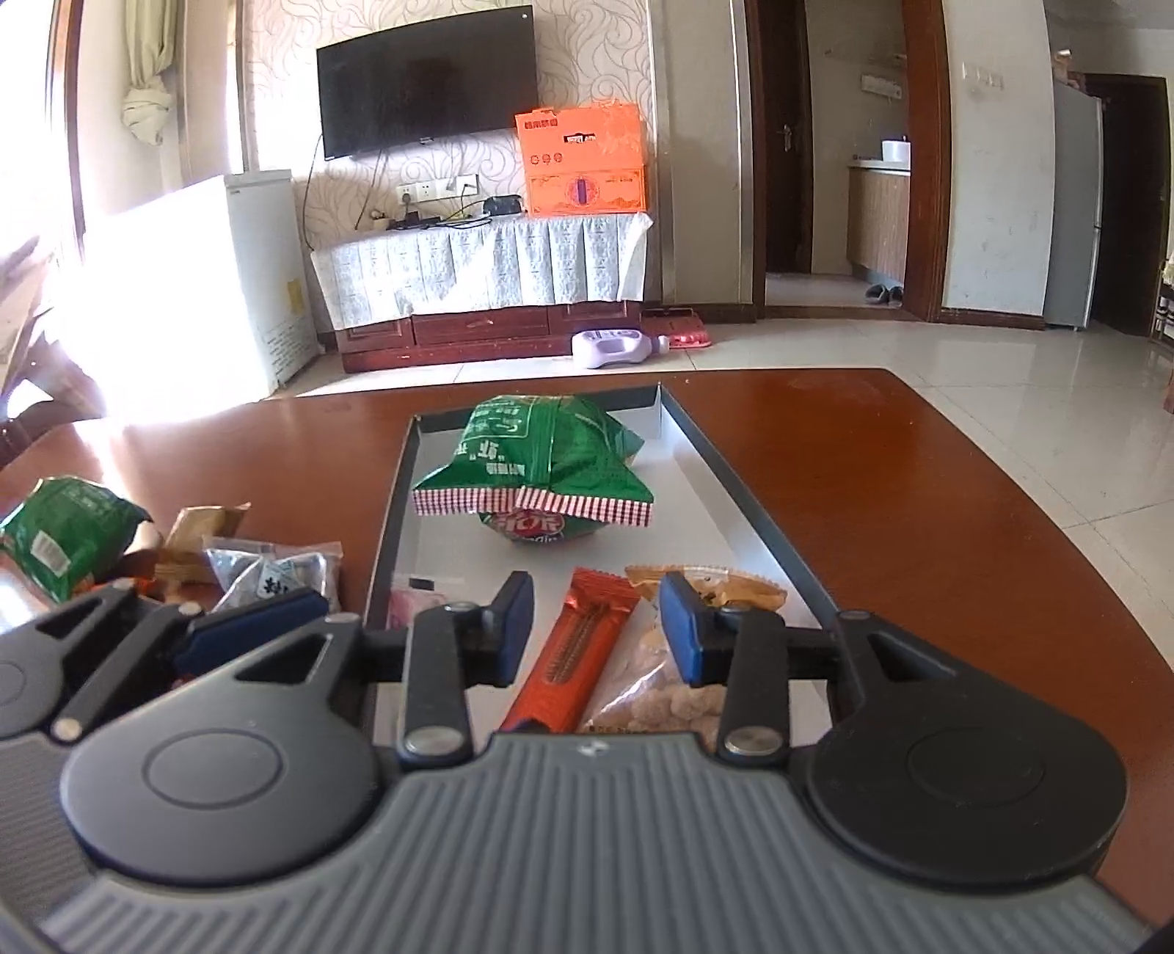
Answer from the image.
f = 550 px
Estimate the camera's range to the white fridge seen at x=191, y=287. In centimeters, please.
Its depth is about 170.9 centimeters.
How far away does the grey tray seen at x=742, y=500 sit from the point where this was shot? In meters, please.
0.252 meters from the camera.
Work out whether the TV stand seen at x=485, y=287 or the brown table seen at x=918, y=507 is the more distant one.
The TV stand lies farther out.
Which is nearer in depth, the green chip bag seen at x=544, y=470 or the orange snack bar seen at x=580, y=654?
Looks like the orange snack bar.
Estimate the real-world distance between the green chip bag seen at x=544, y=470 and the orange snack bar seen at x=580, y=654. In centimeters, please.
Roughly 8.3 centimeters.
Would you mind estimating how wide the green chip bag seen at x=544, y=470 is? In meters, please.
0.092 meters wide.
